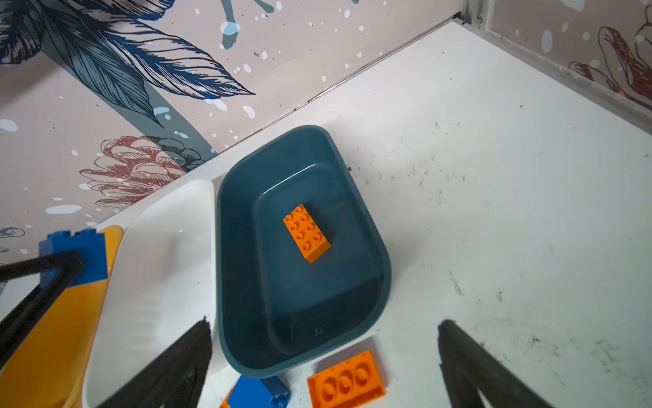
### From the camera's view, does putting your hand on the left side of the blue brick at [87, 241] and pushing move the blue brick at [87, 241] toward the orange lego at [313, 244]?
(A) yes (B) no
A

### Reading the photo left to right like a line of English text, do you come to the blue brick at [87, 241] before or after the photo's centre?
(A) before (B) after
A

